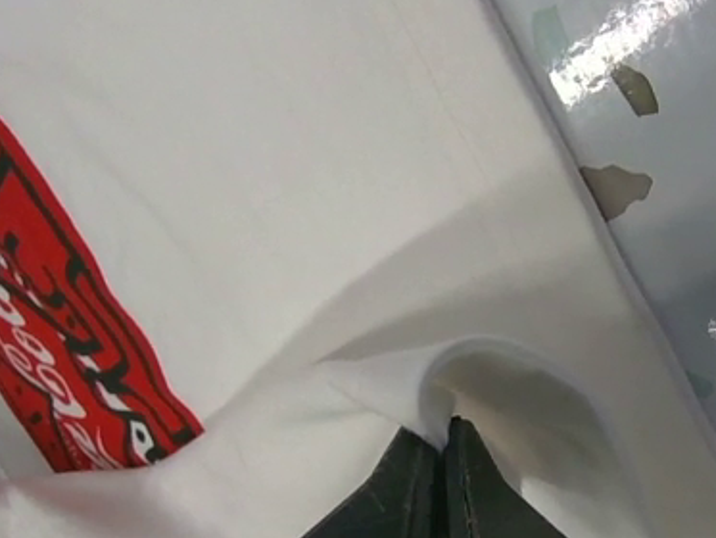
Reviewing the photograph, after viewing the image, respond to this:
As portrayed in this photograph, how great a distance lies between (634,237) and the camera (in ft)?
0.453

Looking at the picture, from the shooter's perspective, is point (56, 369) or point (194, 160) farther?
point (56, 369)

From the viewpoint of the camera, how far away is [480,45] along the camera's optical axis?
0.478 ft

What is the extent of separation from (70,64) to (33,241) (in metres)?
0.118

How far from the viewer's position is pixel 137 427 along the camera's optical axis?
371 millimetres

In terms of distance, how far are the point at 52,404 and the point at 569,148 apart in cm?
38.9

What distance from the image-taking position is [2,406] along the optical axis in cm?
53.7

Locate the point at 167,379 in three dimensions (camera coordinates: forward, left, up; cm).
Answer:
(31.8, 7.7, -4.6)

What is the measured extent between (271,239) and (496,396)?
0.082 metres

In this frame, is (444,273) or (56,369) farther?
(56,369)

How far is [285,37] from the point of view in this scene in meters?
0.183

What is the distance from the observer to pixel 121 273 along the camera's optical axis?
303 mm

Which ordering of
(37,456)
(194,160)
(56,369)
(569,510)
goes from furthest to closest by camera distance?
(37,456) > (56,369) > (194,160) > (569,510)

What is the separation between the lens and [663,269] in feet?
0.448

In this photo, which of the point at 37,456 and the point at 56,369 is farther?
the point at 37,456

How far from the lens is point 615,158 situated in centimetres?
13.5

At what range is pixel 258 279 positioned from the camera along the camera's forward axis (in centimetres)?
23.6

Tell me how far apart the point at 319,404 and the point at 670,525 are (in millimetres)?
94

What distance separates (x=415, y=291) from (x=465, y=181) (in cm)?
3.7

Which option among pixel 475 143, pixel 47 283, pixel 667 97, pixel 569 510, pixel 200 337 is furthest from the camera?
pixel 47 283

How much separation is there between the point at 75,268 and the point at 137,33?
0.454 ft

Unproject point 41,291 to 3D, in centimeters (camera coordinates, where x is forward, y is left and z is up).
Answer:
(37.4, 14.8, -1.1)

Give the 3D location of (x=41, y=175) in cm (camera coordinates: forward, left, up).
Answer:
(31.4, 12.2, 3.5)
